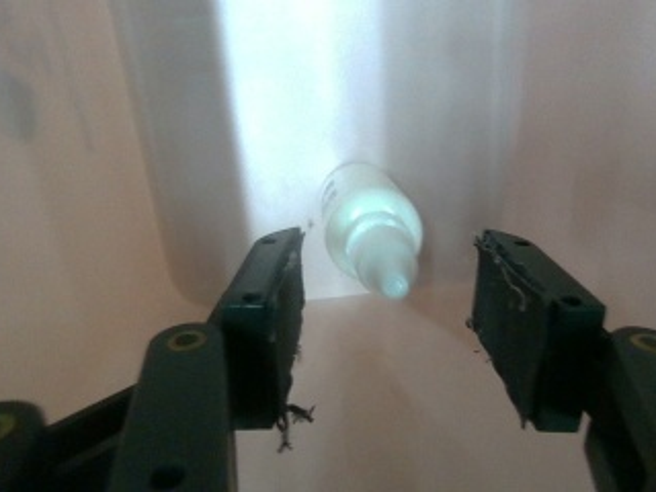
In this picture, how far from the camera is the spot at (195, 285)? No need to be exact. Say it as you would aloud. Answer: twenty centimetres
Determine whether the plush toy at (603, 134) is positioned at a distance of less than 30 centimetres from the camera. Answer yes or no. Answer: not visible
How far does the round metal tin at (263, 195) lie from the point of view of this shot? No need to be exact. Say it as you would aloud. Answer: not visible
